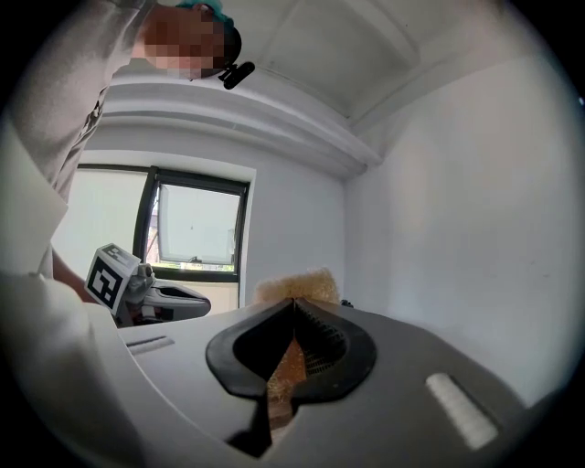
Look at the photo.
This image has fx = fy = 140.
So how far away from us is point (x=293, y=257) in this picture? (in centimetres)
117.0 cm
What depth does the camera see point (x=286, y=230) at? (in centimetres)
116.4 cm
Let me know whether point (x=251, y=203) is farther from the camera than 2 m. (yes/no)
no
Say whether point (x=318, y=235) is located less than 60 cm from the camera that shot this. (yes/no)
no
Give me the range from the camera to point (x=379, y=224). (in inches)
44.5 in
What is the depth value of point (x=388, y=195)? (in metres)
1.065 m
